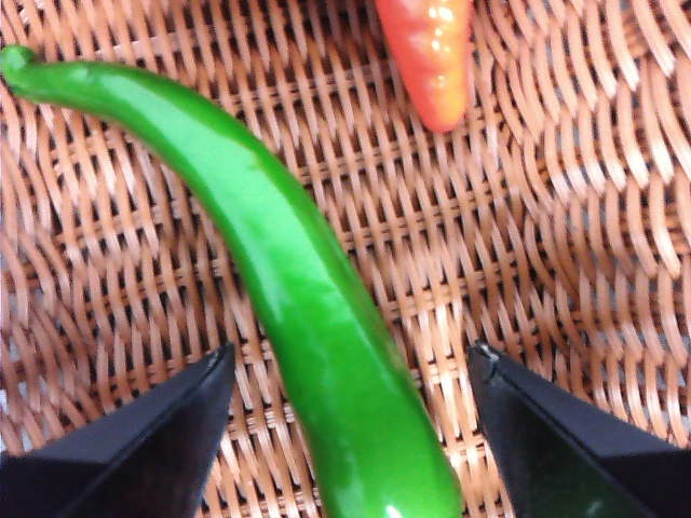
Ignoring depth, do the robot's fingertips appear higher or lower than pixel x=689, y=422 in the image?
higher
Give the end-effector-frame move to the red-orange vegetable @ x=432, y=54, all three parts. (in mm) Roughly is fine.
right by 20 mm; up by 77 mm; forward by 22 mm
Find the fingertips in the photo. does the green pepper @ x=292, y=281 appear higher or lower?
higher
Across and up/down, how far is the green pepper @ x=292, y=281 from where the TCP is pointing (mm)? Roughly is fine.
left by 14 mm; up by 28 mm
